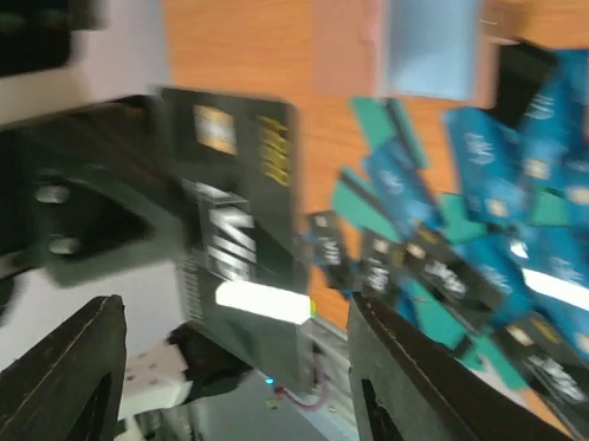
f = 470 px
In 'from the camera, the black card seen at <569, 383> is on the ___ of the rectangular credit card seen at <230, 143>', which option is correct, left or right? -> Right
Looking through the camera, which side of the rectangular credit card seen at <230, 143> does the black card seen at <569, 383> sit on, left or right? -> Right
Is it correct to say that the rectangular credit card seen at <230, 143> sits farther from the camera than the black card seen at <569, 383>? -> No
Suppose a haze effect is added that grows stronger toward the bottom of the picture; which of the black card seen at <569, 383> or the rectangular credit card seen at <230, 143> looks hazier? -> The black card
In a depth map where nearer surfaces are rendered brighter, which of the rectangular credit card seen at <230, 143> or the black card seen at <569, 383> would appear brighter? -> The rectangular credit card
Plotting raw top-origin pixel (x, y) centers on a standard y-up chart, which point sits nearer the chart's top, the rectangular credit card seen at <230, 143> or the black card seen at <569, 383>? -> The black card
